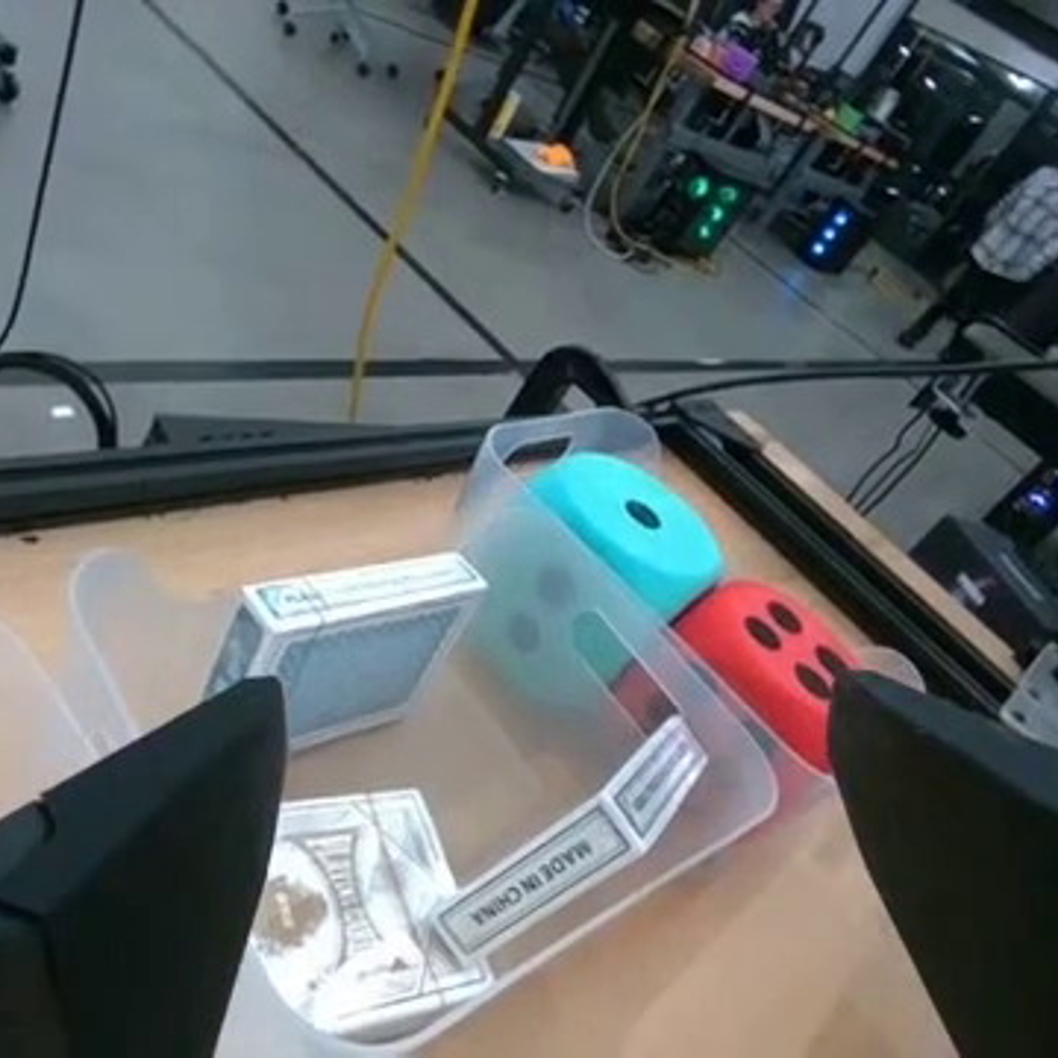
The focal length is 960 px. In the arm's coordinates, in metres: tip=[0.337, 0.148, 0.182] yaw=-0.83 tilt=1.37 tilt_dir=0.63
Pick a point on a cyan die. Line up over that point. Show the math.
Cyan die: pixel (633, 530)
Spot straight below the gripper: below the image
Gap right in the image ≈ 0.111 m
Gap up in the image ≈ 0.239 m
Image right, in the arm's axes = (cos(yaw), sin(yaw)) = (cos(-0.83), sin(-0.83)) = (0.675, -0.738)
Image up, in the arm's axes = (-sin(yaw), cos(yaw)) = (0.738, 0.675)
Move = gap right * image right + gap up * image up = 0.111 * (0.675, -0.738) + 0.239 * (0.738, 0.675) = (0.251, 0.079) m
Goal = tip + move = (0.337, 0.148) + (0.251, 0.079) = (0.588, 0.227) m
Distance to move = sqrt(0.251^2 + 0.079^2) = 0.263 m
Lined up before moving (within 0.02 m)? 0.263 >= 0.02, so no
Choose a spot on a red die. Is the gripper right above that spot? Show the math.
Red die: pixel (765, 648)
Spot straight below the gripper: below the image
Gap right in the image ≈ 0.164 m
Gap up in the image ≈ 0.197 m
Image right, in the arm's axes = (cos(yaw), sin(yaw)) = (cos(-0.83), sin(-0.83)) = (0.675, -0.738)
Image up, in the arm's axes = (-sin(yaw), cos(yaw)) = (0.738, 0.675)
Move = gap right * image right + gap up * image up = 0.164 * (0.675, -0.738) + 0.197 * (0.738, 0.675) = (0.256, 0.012) m
Goal = tip + move = (0.337, 0.148) + (0.256, 0.012) = (0.593, 0.160) m
Distance to move = sqrt(0.256^2 + 0.012^2) = 0.256 m
Lined up (within 0.02 m)? 0.256 >= 0.02, so no
